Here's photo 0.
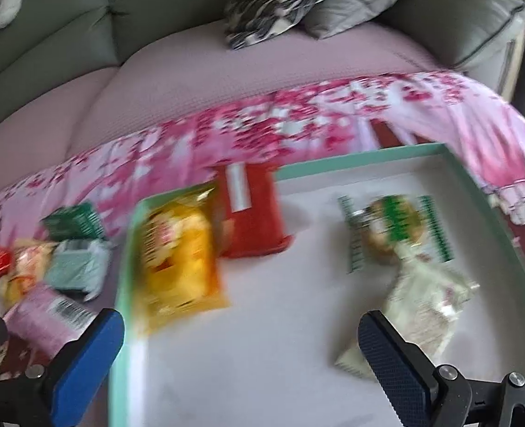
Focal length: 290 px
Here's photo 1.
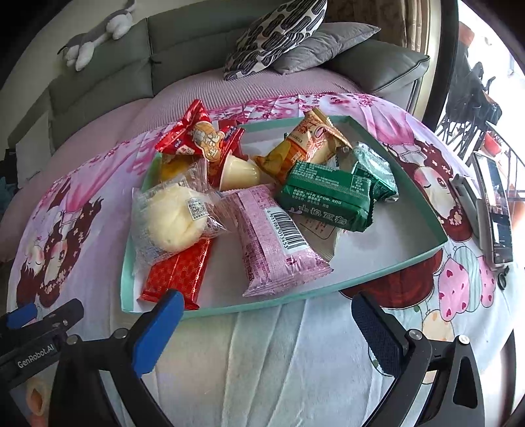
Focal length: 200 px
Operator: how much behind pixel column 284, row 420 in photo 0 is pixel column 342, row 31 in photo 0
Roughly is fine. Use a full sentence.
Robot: Relative to the camera, pixel column 342, row 31 in photo 0 is deeper than pixel column 284, row 420 in photo 0 by 32cm.
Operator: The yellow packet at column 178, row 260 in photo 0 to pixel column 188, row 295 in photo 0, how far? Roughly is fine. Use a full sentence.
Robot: The Euclidean distance from the yellow packet at column 178, row 260 in photo 0 to pixel column 188, row 295 in photo 0 measures 2cm.
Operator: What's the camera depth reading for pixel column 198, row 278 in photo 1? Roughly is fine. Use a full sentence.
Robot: In camera coordinates, pixel column 198, row 278 in photo 1 has a depth of 16cm.
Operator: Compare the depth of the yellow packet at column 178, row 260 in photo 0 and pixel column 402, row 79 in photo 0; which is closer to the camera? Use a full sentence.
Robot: In the depth comparison of the yellow packet at column 178, row 260 in photo 0 and pixel column 402, row 79 in photo 0, the closer one is the yellow packet at column 178, row 260 in photo 0.
